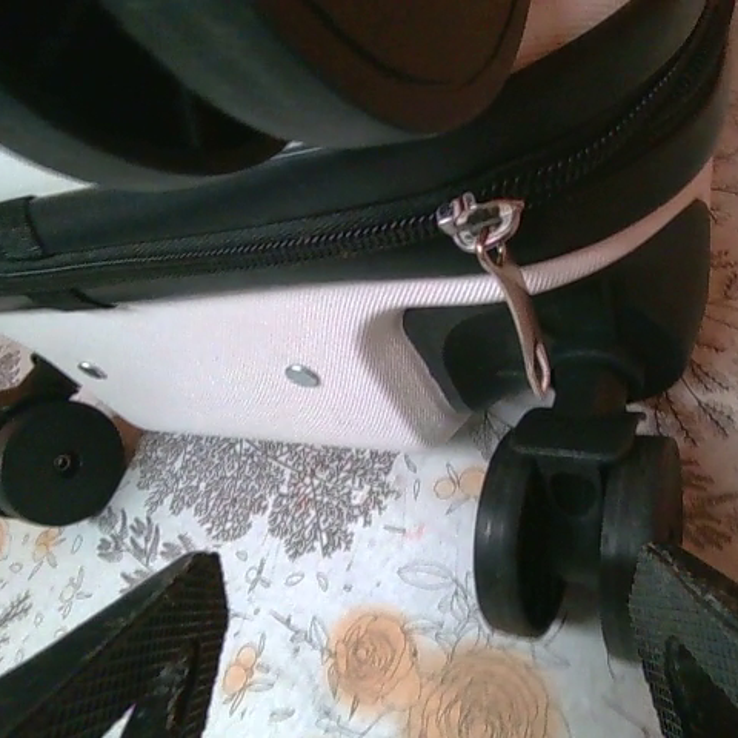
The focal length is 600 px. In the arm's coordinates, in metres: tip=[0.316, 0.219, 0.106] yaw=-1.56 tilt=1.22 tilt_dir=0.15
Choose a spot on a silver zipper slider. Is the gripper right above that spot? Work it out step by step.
Silver zipper slider: at (482, 229)
Spot straight below the gripper: (556, 707)
Offset right in the image ≈ 0.021 m (as if seen from straight overhead; perspective puts the point's pixel left of the landing spot)
Offset up in the image ≈ 0.045 m
Image right, in the arm's axes = (cos(yaw), sin(yaw)) = (cos(-1.56), sin(-1.56)) = (0.011, -1.000)
Image up, in the arm's axes = (-sin(yaw), cos(yaw)) = (1.000, 0.011)
Move = offset right × image right + offset up × image up = 0.021 × (0.011, -1.000) + 0.045 × (1.000, 0.011) = (0.045, -0.021) m
New position = tip + move = (0.316, 0.219) + (0.045, -0.021) = (0.361, 0.198) m
Distance to move = √(0.045² + (-0.021)²) = 0.050 m
Lined up (within 0.02 m)? 0.050 ≥ 0.02, so no
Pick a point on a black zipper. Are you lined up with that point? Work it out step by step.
Black zipper: at (375, 229)
Spot straight below the gripper: (556, 707)
Offset right in the image ≈ 0.003 m
Offset up in the image ≈ 0.053 m
Image right, in the arm's axes = (cos(yaw), sin(yaw)) = (cos(-1.56), sin(-1.56)) = (0.011, -1.000)
Image up, in the arm's axes = (-sin(yaw), cos(yaw)) = (1.000, 0.011)
Move = offset right × image right + offset up × image up = 0.003 × (0.011, -1.000) + 0.053 × (1.000, 0.011) = (0.053, -0.002) m
New position = tip + move = (0.316, 0.219) + (0.053, -0.002) = (0.369, 0.217) m
Distance to move = √(0.053² + (-0.002)²) = 0.053 m
Lined up (within 0.02 m)? 0.053 ≥ 0.02, so no
